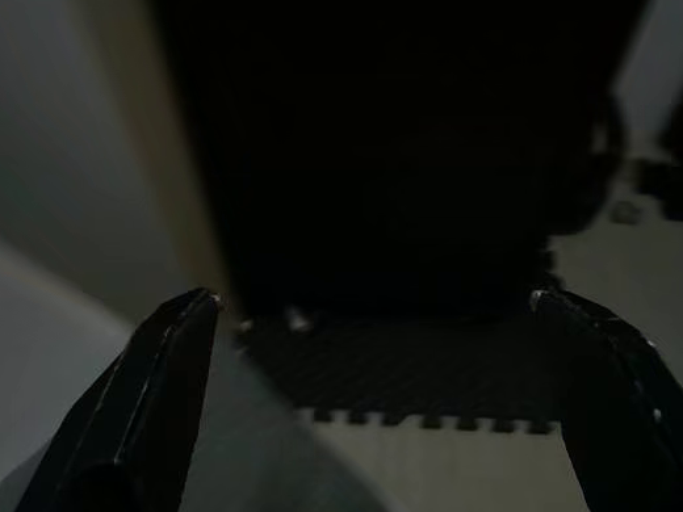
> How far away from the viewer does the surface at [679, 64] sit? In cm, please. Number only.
95.4
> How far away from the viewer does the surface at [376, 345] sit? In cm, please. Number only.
91.5
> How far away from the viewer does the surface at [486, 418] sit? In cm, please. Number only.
84.7
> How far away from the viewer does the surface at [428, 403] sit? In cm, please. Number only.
85.6
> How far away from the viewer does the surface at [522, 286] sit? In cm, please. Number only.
87.5
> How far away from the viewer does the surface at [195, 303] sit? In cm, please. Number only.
10.0
